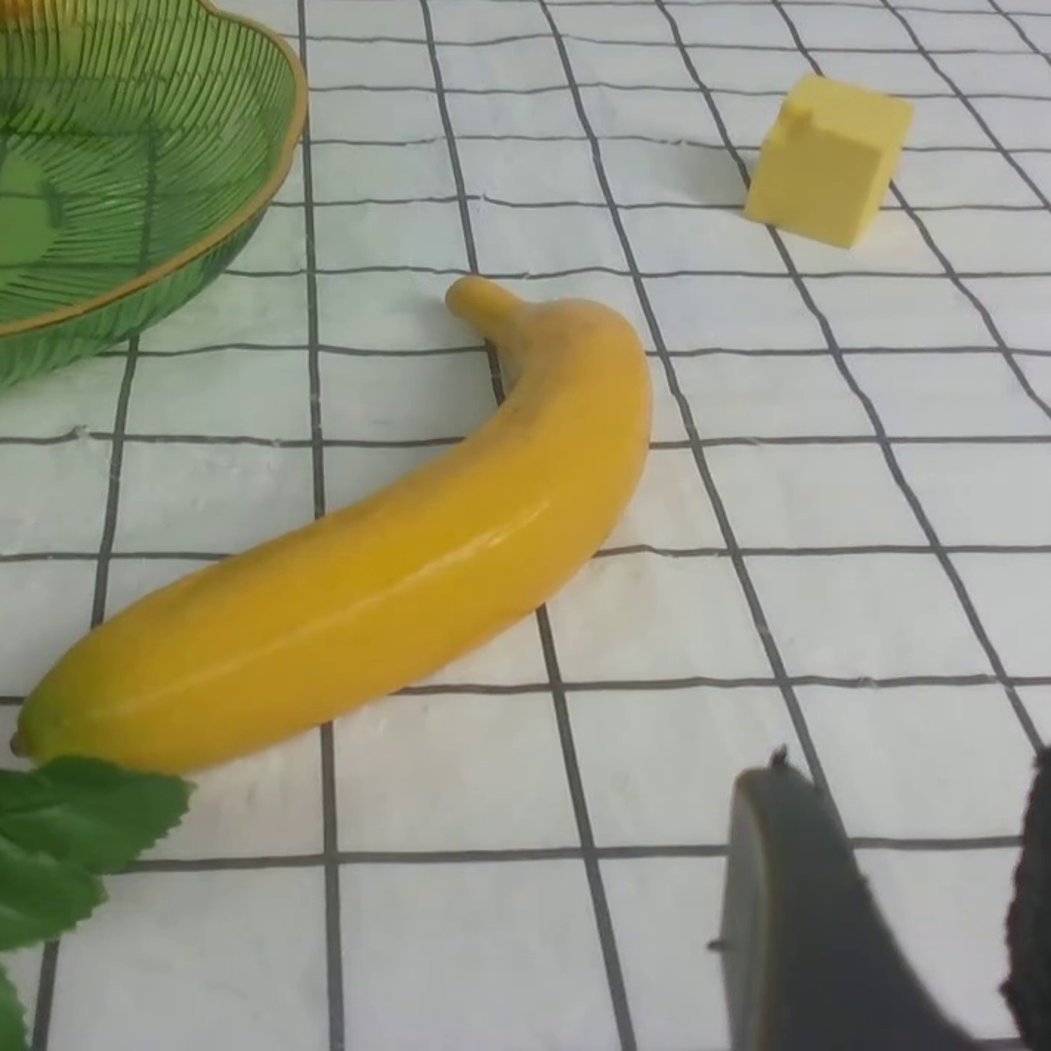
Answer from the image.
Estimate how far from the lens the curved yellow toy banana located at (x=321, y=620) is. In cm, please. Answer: 24.7
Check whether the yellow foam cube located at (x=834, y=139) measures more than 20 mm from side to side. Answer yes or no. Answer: yes
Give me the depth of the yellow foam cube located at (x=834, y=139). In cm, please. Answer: 39.5
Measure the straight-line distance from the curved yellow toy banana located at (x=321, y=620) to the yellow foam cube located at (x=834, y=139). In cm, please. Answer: 24.4
